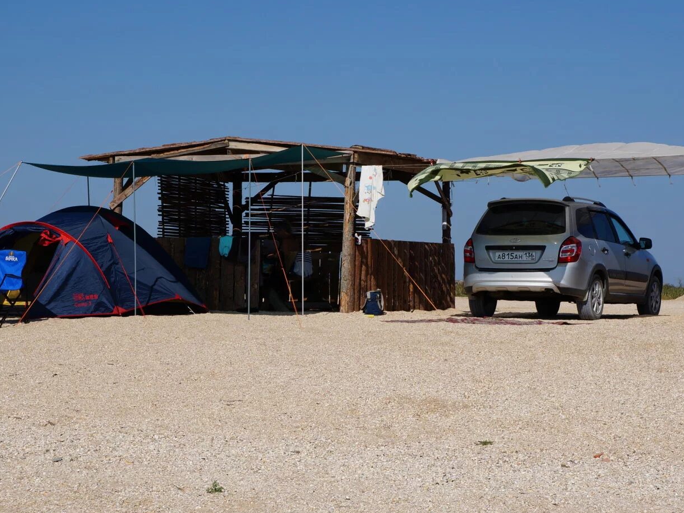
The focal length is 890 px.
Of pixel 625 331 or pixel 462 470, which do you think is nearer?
pixel 462 470

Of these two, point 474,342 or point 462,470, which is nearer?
point 462,470

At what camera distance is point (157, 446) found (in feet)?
19.0

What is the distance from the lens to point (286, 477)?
5.11m

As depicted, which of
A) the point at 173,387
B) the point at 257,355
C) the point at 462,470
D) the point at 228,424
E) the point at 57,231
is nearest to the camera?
the point at 462,470

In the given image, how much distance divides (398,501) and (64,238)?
1029 centimetres

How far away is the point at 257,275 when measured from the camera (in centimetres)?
1581

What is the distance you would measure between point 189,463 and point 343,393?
2416 mm

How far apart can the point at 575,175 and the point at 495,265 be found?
6.81 ft

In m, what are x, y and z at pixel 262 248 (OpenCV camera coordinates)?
(-1.48, -0.15, 16.67)

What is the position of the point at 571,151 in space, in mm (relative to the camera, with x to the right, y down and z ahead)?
(3880, -1774, 14959)

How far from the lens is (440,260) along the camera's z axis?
17.4 metres

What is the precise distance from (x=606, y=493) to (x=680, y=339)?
19.4 ft

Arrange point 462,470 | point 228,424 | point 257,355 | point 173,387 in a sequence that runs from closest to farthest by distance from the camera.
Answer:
point 462,470, point 228,424, point 173,387, point 257,355

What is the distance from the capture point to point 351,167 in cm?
1535

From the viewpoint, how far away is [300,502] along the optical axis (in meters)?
4.58

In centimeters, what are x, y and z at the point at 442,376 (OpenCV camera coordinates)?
(94, 113, 834)

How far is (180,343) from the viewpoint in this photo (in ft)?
34.9

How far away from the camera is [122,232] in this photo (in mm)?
14622

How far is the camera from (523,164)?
1386 cm

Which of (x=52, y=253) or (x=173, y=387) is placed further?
(x=52, y=253)

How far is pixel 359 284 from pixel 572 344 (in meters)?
5.88

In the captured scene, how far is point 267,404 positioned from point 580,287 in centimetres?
658
